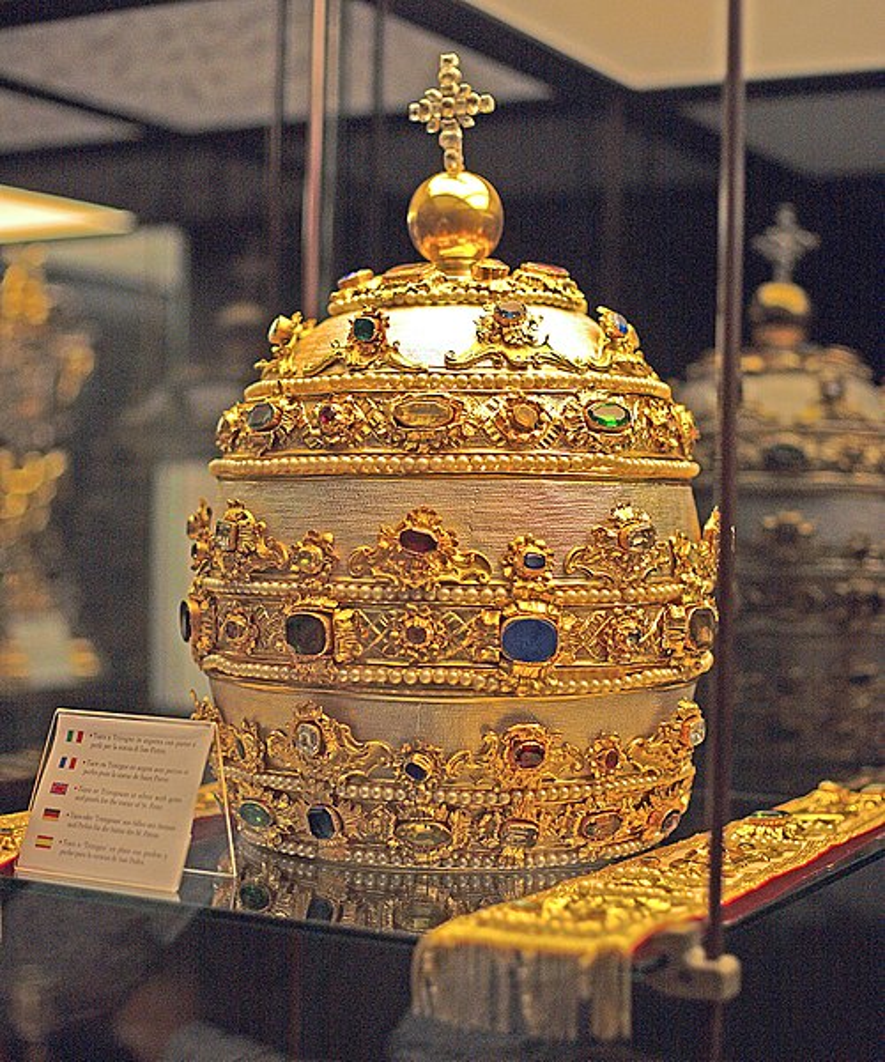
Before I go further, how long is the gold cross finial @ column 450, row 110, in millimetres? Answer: 67
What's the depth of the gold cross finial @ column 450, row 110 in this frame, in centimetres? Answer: 155.4
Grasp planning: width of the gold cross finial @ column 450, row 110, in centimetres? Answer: 4.7
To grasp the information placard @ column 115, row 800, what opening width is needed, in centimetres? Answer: 9.2
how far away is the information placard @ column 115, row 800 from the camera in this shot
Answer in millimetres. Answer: 1414
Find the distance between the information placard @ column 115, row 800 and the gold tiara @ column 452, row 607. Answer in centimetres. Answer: 19.8
